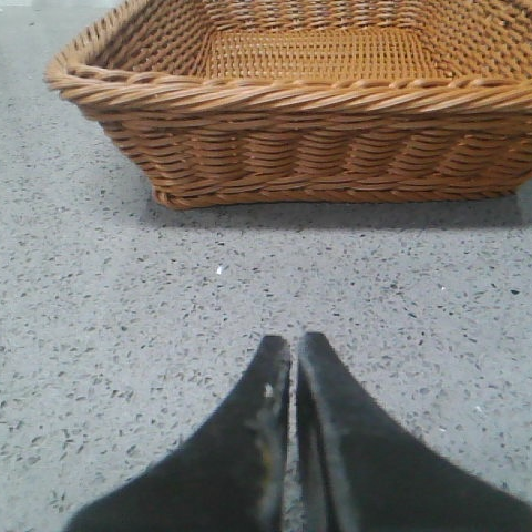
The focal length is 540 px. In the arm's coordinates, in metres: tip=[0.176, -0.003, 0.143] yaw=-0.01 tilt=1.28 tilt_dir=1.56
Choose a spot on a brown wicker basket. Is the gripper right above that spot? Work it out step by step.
Brown wicker basket: at (346, 133)
Where the gripper would land: (282, 499)
Offset right in the picture ≈ 0.022 m
Offset up in the picture ≈ 0.124 m
Picture right, in the arm's axes = (cos(yaw), sin(yaw)) = (cos(-0.01), sin(-0.01)) = (1.000, -0.010)
Picture up, in the arm's axes = (-sin(yaw), cos(yaw)) = (0.010, 1.000)
Move = offset right * picture right + offset up * picture up = 0.022 * (1.000, -0.010) + 0.124 * (0.010, 1.000) = (0.023, 0.124) m
New position = tip + move = (0.176, -0.003) + (0.023, 0.124) = (0.199, 0.121) m
Distance to move = sqrt(0.023^2 + 0.124^2) = 0.126 m
Lined up (within 0.02 m)? 0.126 >= 0.02, so no
